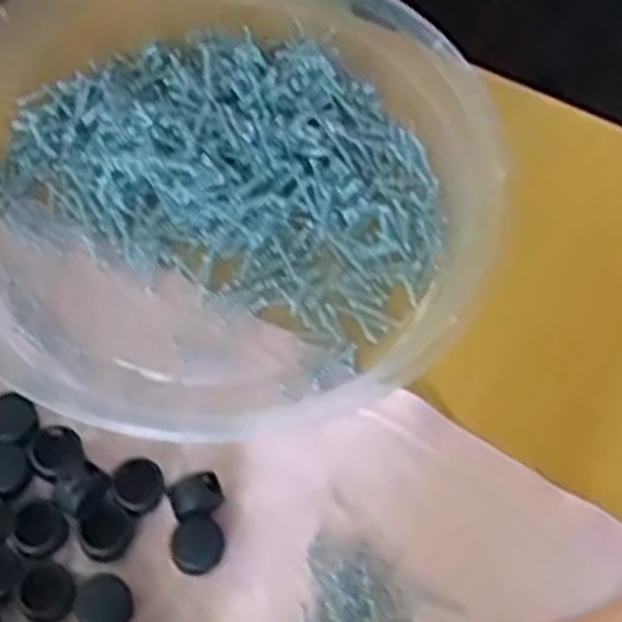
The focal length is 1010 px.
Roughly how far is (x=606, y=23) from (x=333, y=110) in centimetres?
97.6

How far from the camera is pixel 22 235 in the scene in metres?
0.36

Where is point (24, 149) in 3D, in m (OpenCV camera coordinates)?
(-0.107, -0.061, 0.374)

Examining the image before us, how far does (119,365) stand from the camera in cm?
34.1

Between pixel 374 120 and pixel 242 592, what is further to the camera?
pixel 374 120

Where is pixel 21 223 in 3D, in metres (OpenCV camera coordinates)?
(-0.106, -0.032, 0.364)

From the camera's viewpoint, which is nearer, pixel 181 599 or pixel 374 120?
pixel 181 599

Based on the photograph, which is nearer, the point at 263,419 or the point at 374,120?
the point at 263,419

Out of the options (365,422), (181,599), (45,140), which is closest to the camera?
(181,599)

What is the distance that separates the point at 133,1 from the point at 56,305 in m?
0.13

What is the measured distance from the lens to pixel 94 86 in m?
0.38

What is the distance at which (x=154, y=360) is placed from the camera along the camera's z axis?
0.34m

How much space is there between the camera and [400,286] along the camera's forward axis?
36.4 cm

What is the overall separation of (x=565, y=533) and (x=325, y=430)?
8.2 centimetres

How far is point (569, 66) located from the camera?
4.275 ft

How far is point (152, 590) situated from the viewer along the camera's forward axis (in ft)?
1.01

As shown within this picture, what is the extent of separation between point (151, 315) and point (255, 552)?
0.09m

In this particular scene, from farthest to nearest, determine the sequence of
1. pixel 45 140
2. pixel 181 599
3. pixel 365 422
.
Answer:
pixel 45 140 > pixel 365 422 > pixel 181 599

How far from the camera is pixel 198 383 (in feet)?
1.12

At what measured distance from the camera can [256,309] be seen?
355mm

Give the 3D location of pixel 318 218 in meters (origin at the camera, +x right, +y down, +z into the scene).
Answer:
(0.002, -0.034, 0.369)

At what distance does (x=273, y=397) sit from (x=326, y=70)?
0.430 feet

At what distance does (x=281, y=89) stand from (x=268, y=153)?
0.03 metres
